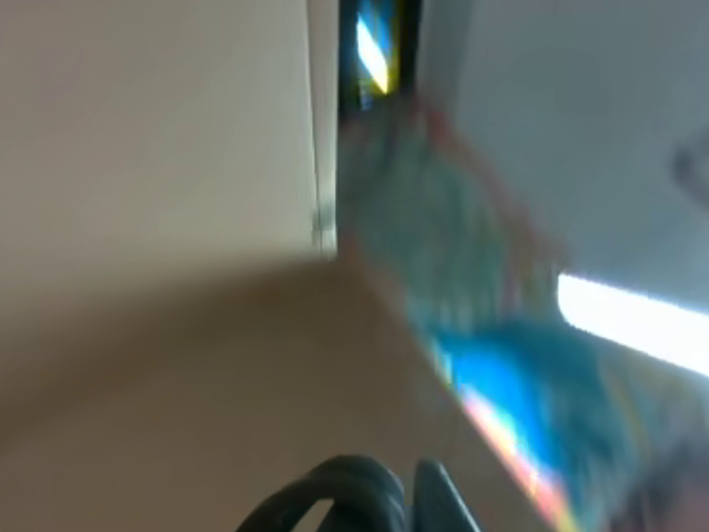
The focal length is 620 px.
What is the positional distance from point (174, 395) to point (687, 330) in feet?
5.341

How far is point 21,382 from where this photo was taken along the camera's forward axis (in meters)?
0.783

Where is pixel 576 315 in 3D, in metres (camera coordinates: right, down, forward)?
(0.930, 0.207, 2.510)

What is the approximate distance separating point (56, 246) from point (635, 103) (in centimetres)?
193.2

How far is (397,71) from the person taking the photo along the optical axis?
2.784 meters

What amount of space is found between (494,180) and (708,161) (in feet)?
3.561

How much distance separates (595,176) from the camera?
7.760ft

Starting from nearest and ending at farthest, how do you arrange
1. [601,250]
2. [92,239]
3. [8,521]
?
[92,239] < [8,521] < [601,250]

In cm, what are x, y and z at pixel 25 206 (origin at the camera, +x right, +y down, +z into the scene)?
(-28.5, -5.1, 56.0)

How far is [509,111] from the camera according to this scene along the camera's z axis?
251.2cm

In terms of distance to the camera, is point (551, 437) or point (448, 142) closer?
point (551, 437)

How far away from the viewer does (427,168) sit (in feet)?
9.672

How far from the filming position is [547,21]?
6.779 ft

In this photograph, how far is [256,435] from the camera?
35.45 inches

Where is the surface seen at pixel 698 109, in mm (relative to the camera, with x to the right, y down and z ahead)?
(1066, -485, 1825)

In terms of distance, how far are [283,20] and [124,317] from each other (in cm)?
43.6

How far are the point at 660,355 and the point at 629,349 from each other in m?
0.122

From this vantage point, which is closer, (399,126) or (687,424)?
(687,424)

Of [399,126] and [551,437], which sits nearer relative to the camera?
[551,437]

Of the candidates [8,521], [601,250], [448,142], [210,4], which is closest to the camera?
[210,4]

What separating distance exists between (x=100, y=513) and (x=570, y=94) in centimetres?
200.4

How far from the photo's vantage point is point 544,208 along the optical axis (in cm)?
273.0

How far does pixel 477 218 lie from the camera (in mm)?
2808
